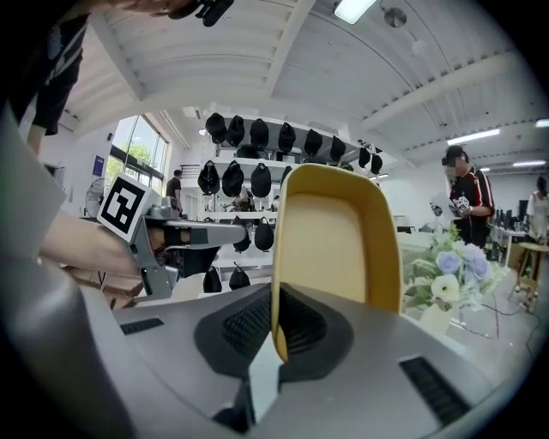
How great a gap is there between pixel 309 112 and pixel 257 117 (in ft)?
4.093

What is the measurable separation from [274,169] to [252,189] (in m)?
0.280

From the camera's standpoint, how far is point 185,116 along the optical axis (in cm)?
346.9

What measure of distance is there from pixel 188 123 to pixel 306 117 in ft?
16.882

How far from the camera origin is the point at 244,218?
3.012 feet

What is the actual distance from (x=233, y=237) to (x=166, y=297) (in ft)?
0.402

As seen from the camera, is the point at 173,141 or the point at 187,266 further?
the point at 173,141

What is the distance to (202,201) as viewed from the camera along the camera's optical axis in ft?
2.742

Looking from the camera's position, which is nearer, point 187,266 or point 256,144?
point 187,266

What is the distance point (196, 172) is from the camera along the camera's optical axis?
18.164 ft

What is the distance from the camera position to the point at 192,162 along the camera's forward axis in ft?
17.722

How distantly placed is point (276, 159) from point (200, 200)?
29.20 inches

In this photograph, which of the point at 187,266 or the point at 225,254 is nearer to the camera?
the point at 187,266

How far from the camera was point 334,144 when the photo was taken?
1100 mm

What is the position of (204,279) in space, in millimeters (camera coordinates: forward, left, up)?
(819, 533, -427)

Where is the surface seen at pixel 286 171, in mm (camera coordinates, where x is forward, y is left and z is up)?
(966, -70, 377)

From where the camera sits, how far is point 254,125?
0.858 meters

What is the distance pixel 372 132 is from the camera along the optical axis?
2030 mm

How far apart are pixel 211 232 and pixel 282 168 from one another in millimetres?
992

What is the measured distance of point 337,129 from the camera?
193.1cm

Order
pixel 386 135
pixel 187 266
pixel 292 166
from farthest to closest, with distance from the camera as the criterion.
pixel 386 135 → pixel 292 166 → pixel 187 266

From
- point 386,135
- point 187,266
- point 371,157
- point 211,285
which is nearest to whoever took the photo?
point 187,266

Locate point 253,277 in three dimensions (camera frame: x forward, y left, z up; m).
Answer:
(1.540, 0.308, -0.722)
